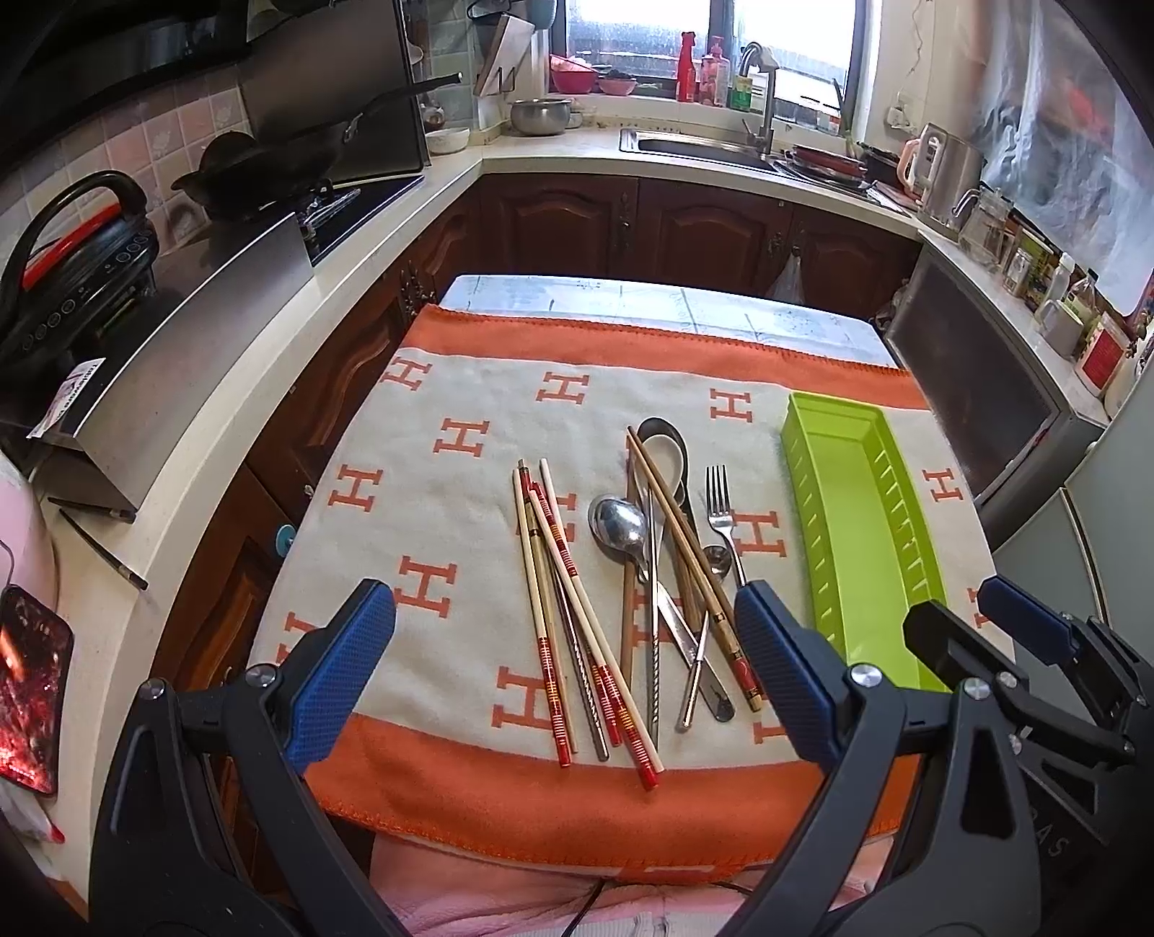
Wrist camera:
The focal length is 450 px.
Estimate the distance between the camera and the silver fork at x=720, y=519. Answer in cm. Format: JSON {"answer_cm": 33.7}
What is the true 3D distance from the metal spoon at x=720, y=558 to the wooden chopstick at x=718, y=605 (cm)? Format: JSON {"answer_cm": 3.8}
